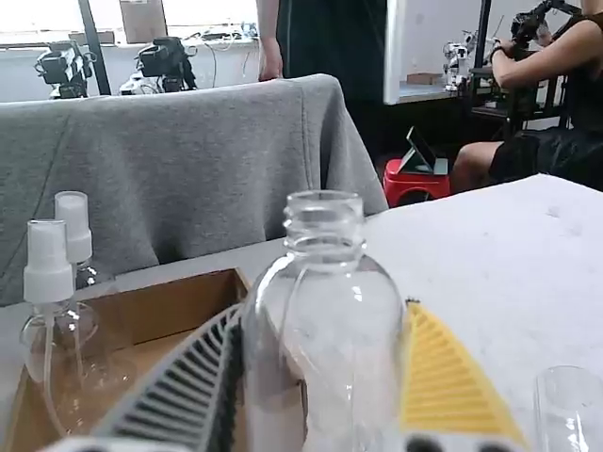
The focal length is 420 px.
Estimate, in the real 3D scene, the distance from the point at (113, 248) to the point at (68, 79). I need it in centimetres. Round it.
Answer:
72
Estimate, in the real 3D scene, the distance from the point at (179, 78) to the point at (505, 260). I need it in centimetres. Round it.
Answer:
99
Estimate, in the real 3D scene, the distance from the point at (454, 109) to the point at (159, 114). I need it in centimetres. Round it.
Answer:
187
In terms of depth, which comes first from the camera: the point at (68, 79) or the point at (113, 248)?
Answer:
point at (113, 248)
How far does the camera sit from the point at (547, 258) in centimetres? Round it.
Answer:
45
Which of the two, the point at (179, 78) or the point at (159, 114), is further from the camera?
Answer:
point at (179, 78)
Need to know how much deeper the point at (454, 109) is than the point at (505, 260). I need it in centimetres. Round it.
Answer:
154
